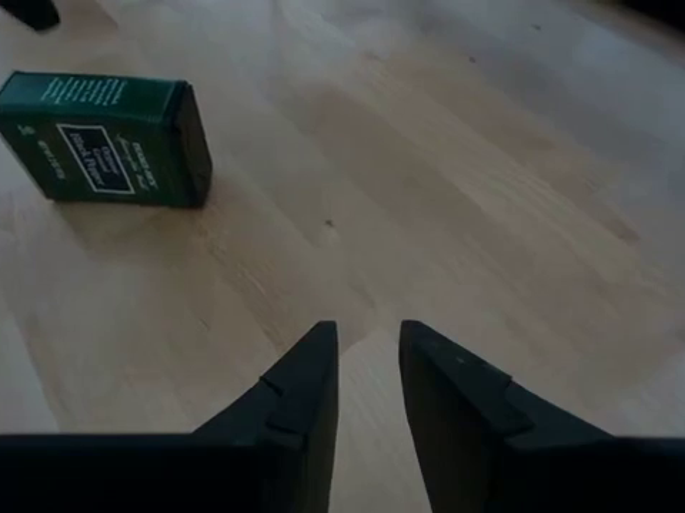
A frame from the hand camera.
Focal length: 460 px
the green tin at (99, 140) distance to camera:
7.8 in
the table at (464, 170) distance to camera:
10.3 in
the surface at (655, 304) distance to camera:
8.5 in
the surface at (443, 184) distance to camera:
10.0 in
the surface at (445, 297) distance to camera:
8.4 in
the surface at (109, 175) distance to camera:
8.5 in
